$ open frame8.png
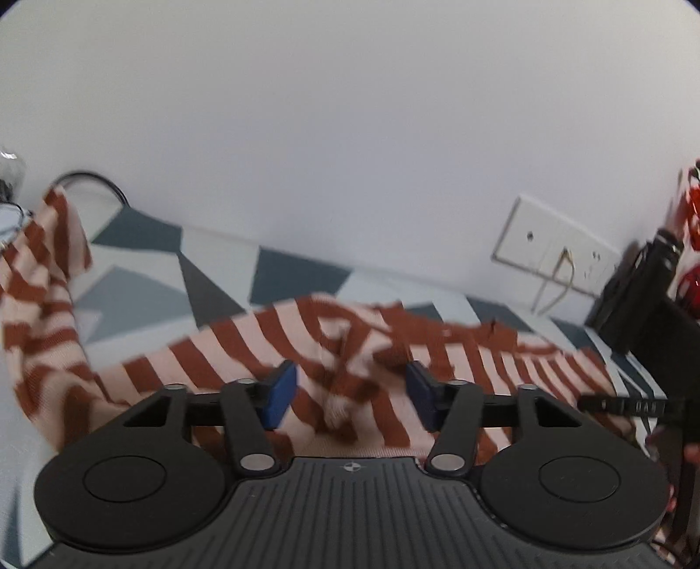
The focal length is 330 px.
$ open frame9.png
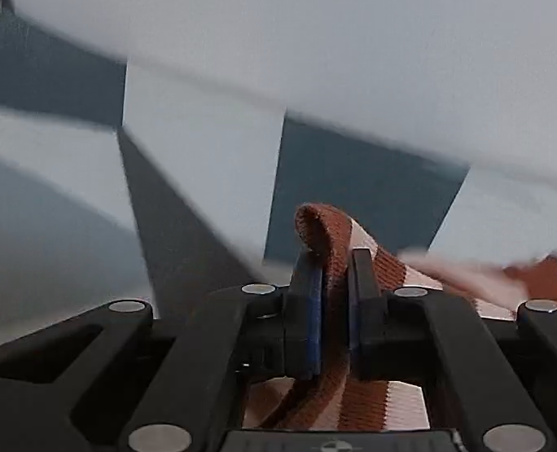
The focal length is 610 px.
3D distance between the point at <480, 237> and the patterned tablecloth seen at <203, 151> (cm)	14.8
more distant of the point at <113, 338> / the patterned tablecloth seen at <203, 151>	patterned tablecloth seen at <203, 151>
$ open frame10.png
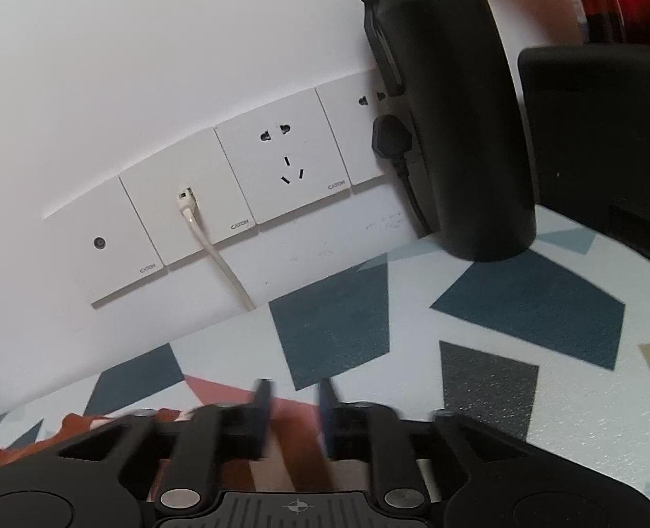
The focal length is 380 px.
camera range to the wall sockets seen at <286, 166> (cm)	30.1
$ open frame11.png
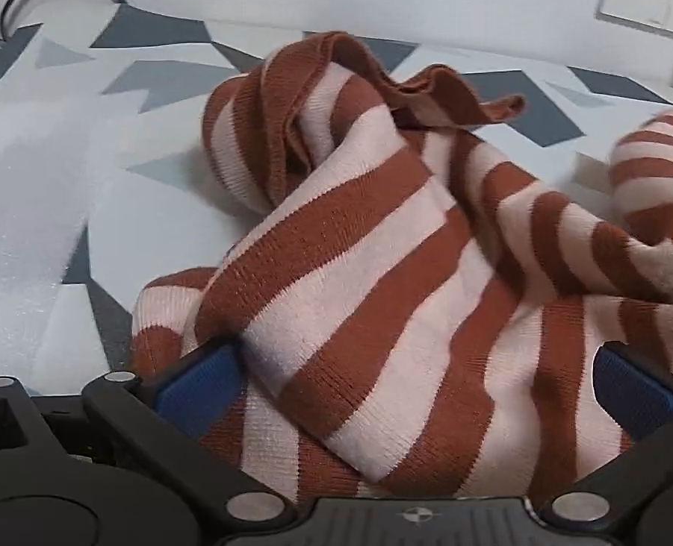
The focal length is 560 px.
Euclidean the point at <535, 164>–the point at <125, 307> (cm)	25.2
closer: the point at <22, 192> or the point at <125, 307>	point at <125, 307>
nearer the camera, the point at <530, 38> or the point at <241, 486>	point at <241, 486>
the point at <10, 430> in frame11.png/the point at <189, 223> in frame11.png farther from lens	point at <189, 223> in frame11.png
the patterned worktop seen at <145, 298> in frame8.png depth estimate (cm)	21.9
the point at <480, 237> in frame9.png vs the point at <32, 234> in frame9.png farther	point at <480, 237> in frame9.png
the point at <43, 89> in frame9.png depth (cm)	29.7
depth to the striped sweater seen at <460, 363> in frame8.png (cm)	26.4
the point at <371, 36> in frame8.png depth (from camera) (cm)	26.9
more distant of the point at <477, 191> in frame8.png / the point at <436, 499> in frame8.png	point at <477, 191> in frame8.png
